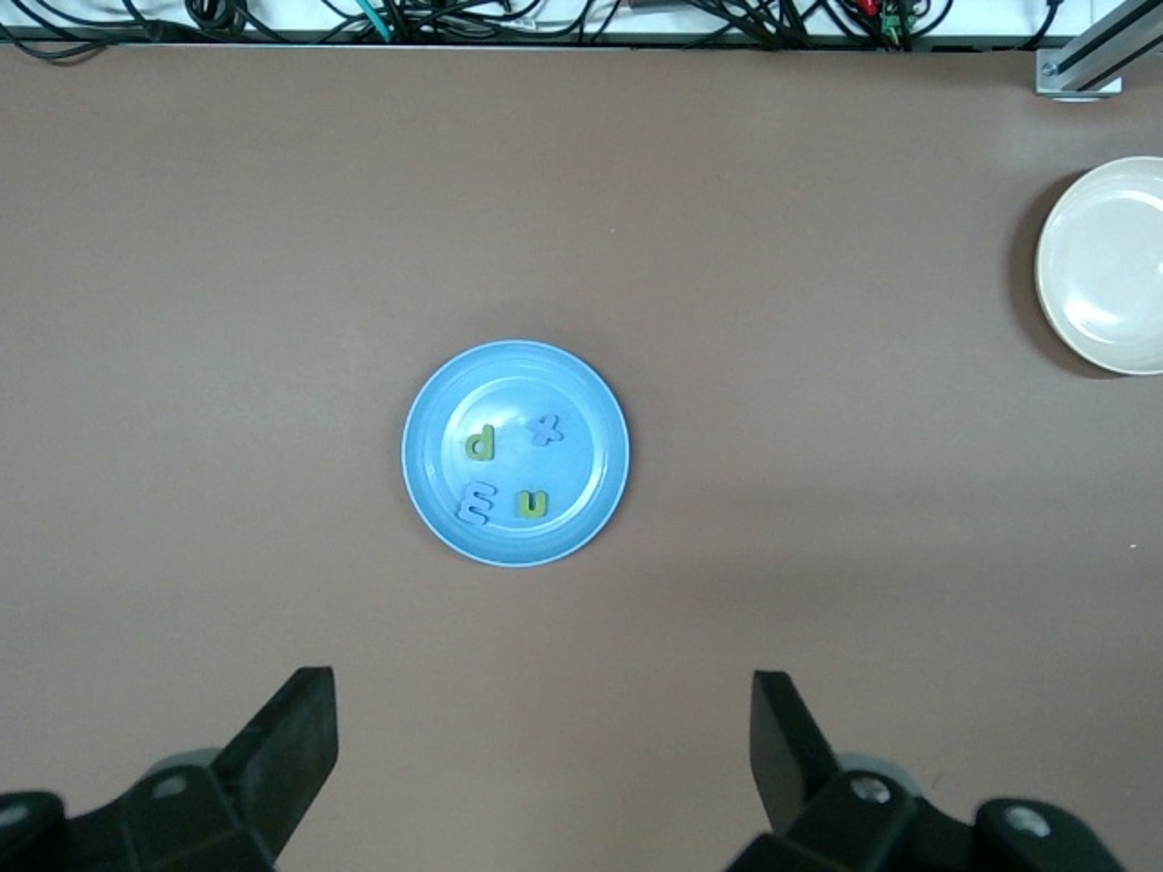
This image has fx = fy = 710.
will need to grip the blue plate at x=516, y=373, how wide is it About 20.1 cm.
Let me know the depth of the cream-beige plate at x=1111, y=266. Roughly 66.1 cm from the viewpoint.
